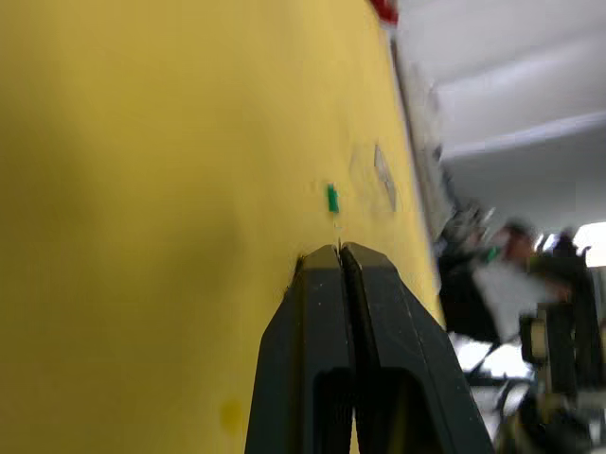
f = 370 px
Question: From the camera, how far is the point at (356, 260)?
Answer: 7.9cm

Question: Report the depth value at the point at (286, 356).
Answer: 6.2cm

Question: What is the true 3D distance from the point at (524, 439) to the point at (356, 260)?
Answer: 37.1cm

